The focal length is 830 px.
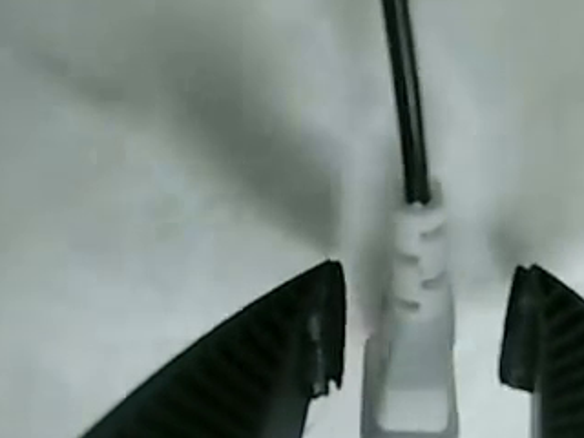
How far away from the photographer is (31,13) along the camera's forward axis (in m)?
0.115

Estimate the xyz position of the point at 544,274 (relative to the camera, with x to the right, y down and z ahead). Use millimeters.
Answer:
(38, 8, 122)

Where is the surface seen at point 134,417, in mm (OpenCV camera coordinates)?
(-18, 23, 102)

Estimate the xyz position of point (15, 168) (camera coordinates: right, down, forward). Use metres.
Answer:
(-0.042, -0.008, 0.132)

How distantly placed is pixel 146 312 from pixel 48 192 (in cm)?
2.7

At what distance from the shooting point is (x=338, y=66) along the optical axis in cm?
11.1

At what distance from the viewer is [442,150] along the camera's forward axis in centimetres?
11.6

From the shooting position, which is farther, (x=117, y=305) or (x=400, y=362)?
(x=117, y=305)

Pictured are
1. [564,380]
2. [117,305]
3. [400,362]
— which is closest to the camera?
[564,380]

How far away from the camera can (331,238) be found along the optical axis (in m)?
0.129

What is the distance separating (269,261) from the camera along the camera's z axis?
13.4 cm

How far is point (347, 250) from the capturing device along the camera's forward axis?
0.425 feet

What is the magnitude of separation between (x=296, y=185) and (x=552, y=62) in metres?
0.041

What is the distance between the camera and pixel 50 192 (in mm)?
134

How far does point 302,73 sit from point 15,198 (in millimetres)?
52

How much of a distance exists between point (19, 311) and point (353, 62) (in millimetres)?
77

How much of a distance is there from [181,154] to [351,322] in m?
0.040

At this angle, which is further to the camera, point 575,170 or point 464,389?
point 464,389

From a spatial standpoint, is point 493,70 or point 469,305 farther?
point 469,305

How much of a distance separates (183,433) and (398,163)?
0.047 m

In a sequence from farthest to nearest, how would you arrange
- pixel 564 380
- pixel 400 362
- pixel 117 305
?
1. pixel 117 305
2. pixel 400 362
3. pixel 564 380

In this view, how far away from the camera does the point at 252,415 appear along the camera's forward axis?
10.1cm

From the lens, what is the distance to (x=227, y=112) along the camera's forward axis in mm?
119
